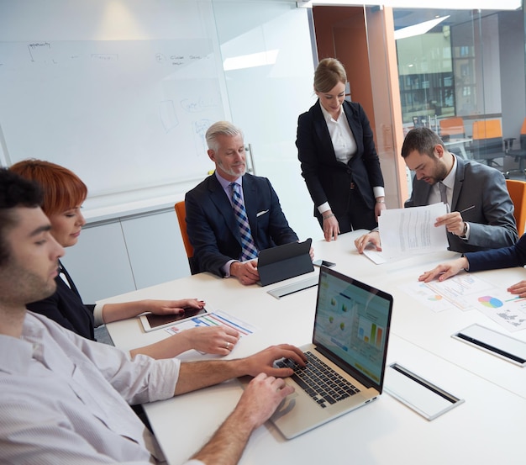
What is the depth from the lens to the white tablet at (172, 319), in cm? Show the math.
Opposite edges: (141, 325), (204, 307)
Real size across the line of sight ~ 25.2 cm
Size in pixels = sqrt((204 - 141)**2 + (325 - 307)**2) = 66 px
Focal length ~ 440 px
Distance = focal length * real size / size in pixels = 440 * 25.2 / 66 = 168.0 cm
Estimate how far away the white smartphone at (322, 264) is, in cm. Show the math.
Opposite edges: (312, 263), (335, 264)
Real size across the line of sight ~ 10.9 cm
Size in pixels = sqrt((335 - 312)**2 + (264 - 263)**2) = 23 px
Distance = focal length * real size / size in pixels = 440 * 10.9 / 23 = 208.5 cm
